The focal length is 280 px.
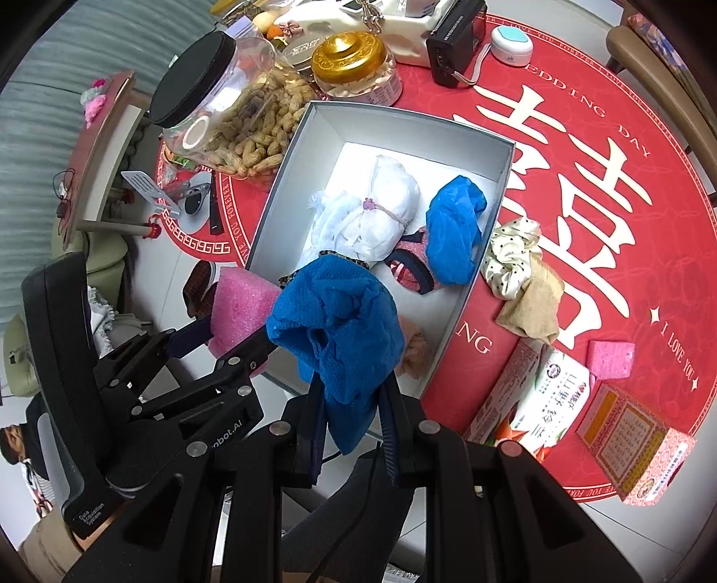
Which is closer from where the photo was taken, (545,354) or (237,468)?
(237,468)

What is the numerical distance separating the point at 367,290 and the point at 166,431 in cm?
10.3

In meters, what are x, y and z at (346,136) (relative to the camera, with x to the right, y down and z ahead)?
(-0.006, -0.209, 0.294)

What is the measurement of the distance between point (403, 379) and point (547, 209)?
260 millimetres

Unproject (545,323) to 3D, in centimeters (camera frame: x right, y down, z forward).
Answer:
(17.7, 1.5, 20.7)

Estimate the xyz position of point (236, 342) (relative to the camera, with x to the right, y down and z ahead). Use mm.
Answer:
(-78, 24, 175)

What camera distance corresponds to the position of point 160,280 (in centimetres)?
113.3

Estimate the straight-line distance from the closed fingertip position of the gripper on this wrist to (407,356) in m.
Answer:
0.139

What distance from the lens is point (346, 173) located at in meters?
0.317

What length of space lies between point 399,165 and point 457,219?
9.9cm

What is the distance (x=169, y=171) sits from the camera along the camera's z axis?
1.820ft

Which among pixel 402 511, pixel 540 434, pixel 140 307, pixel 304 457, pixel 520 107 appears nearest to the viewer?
pixel 304 457

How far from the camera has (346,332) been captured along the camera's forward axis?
95 millimetres

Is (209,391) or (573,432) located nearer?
(209,391)

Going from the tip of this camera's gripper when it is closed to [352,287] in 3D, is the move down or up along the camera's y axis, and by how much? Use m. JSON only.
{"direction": "up", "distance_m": 0.043}

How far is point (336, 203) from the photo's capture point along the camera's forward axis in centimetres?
28.2

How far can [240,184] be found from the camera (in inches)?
14.93

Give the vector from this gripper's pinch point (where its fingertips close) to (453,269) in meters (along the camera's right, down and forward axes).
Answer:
(0.079, -0.065, 0.077)

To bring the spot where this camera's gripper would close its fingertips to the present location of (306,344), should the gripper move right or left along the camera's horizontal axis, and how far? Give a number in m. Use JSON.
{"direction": "left", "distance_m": 0.018}

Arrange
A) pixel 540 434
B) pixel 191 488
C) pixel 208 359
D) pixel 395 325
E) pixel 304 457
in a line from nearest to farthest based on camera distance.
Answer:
pixel 191 488, pixel 304 457, pixel 395 325, pixel 540 434, pixel 208 359

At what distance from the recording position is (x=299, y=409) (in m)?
0.091

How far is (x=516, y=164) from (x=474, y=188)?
3.94 inches

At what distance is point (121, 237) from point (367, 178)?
1.535 metres

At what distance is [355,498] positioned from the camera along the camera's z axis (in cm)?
31.9

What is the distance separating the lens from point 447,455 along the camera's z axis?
6.3cm

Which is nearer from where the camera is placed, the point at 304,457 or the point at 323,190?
the point at 304,457

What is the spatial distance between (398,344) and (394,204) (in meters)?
0.179
